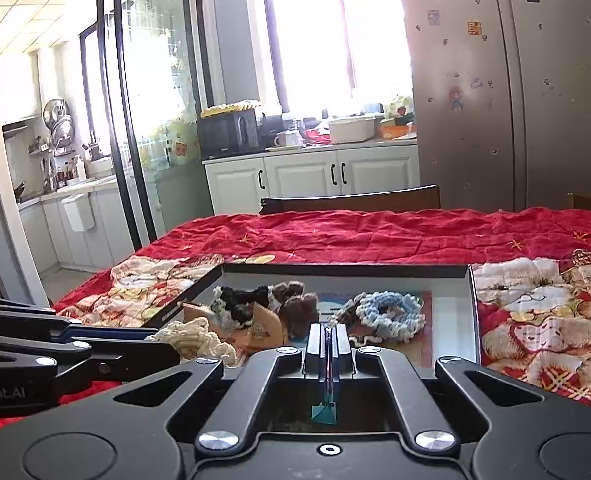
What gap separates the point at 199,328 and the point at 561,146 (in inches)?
58.53

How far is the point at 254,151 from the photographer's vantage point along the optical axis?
6.993 ft

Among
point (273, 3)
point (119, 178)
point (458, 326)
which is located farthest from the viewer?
point (273, 3)

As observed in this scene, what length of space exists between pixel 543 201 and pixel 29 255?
213.5 cm

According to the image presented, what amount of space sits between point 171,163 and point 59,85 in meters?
2.466

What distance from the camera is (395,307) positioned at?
0.342 m

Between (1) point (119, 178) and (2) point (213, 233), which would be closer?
(2) point (213, 233)

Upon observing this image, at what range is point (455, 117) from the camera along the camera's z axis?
128.1 cm

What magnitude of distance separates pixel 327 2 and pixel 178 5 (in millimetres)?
1046

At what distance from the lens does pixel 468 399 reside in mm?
64

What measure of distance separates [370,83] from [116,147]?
1557 millimetres

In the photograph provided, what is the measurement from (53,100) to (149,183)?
231.8 cm

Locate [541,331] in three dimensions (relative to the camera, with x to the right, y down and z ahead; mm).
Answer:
(229, 87, 282)

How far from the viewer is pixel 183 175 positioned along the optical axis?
7.551 feet

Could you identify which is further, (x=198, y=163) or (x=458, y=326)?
(x=198, y=163)

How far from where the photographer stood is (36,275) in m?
1.304

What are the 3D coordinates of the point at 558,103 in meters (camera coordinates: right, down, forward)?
(0.988, -0.531, 1.075)

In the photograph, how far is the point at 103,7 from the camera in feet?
5.035

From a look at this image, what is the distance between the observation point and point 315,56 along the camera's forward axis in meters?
2.242

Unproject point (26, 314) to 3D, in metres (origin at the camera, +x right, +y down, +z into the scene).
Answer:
(-0.143, 0.038, 0.153)

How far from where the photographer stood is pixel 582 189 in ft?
3.706

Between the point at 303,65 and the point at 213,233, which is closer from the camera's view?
the point at 213,233

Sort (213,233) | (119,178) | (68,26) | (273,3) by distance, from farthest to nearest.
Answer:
(68,26), (273,3), (119,178), (213,233)
